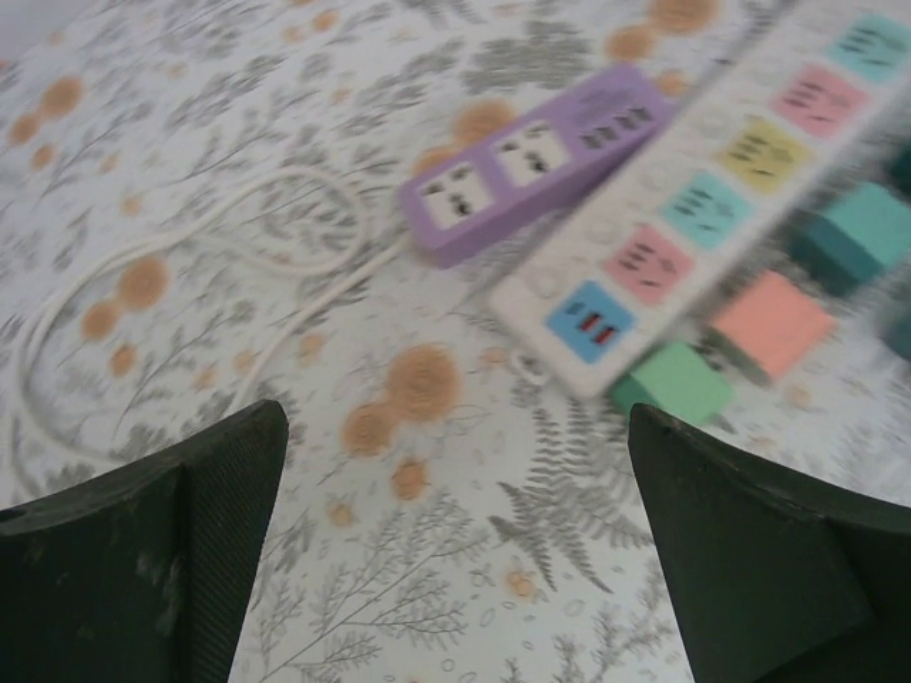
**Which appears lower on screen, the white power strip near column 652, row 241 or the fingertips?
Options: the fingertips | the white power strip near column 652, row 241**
the fingertips

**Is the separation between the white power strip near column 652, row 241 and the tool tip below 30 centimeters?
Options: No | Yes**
Yes

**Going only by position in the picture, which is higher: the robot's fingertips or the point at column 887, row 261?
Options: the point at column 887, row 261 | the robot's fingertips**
the point at column 887, row 261

